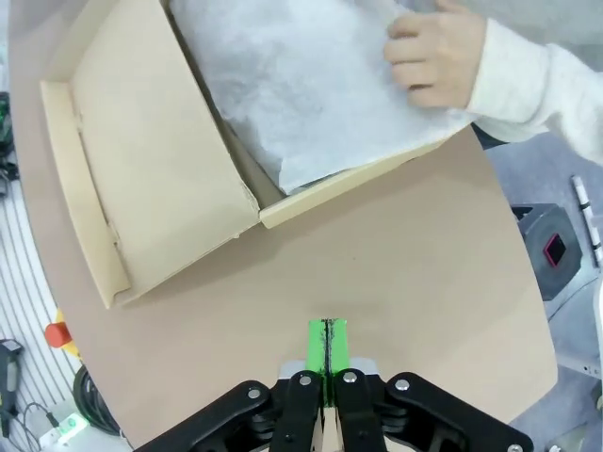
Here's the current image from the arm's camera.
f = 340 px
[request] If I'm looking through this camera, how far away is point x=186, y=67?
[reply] about 0.268 m
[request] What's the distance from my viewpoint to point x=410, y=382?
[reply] about 0.096 m
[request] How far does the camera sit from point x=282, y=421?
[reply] about 0.085 m
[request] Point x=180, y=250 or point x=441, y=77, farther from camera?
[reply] point x=180, y=250
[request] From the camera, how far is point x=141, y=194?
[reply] about 0.325 m
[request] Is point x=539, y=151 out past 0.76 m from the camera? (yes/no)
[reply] yes
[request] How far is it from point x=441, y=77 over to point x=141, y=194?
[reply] about 0.299 m
